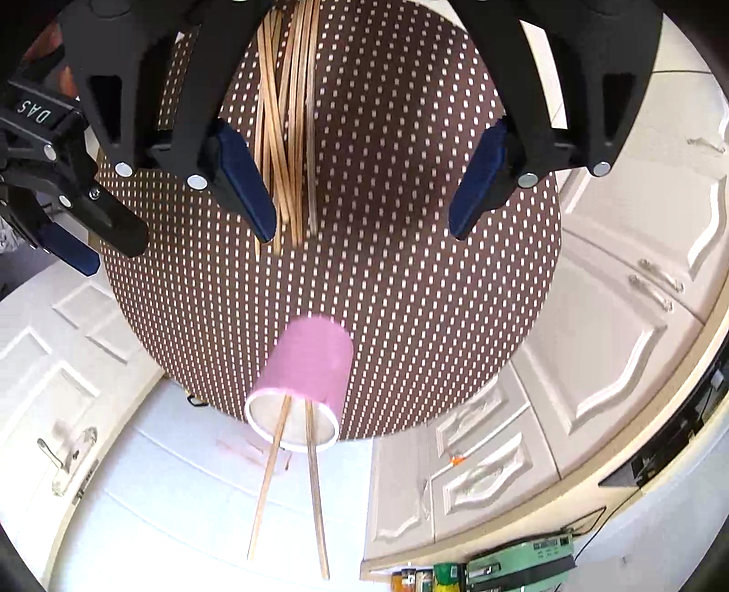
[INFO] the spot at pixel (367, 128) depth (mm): 193
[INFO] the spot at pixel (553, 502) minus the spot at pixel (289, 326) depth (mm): 64
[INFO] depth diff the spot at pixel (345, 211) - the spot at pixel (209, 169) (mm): 163
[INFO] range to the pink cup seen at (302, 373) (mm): 209
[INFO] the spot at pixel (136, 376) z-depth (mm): 643
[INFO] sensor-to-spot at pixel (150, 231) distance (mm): 249
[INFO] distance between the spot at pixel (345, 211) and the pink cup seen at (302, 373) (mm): 138
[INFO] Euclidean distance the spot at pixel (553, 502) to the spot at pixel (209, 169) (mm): 644
